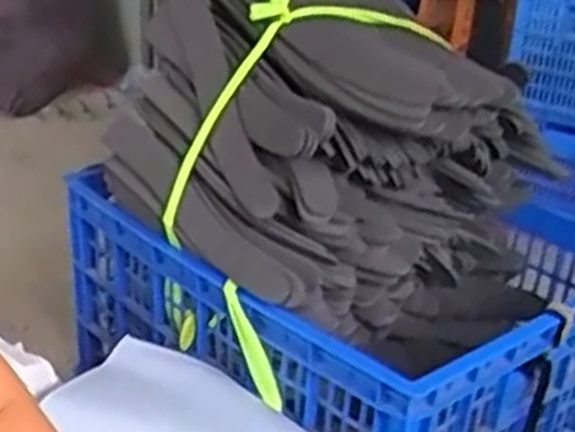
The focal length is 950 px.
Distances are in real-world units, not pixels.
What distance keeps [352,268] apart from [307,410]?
0.21 meters

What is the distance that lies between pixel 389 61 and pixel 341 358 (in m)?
0.42

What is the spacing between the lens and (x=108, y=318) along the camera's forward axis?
167.6 cm

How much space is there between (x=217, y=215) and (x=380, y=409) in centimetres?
35.7

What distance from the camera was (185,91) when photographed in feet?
4.65

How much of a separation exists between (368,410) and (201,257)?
1.066ft

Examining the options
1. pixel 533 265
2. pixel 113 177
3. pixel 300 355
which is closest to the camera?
pixel 300 355

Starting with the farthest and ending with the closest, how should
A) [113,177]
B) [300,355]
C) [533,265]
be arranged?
[533,265], [113,177], [300,355]

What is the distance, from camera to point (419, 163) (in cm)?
140.7

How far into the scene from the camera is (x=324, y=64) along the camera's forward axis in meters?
1.34

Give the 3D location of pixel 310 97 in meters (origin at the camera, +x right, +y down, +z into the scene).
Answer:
(0.030, -0.163, 1.337)

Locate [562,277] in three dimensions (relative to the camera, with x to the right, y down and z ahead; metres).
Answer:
(0.455, 0.105, 1.639)

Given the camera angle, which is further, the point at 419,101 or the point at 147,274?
the point at 147,274

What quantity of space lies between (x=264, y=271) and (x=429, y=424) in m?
0.29

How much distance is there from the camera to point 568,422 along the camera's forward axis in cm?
154.4

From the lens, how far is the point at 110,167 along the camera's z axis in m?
1.47

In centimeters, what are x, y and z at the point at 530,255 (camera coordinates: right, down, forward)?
(40.4, 6.9, 164.4)

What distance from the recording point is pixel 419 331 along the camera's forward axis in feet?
5.49

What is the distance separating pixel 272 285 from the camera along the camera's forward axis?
1292 mm

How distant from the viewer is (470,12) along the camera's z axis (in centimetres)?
248.1

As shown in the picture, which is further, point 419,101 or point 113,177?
point 113,177

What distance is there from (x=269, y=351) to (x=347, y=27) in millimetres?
477
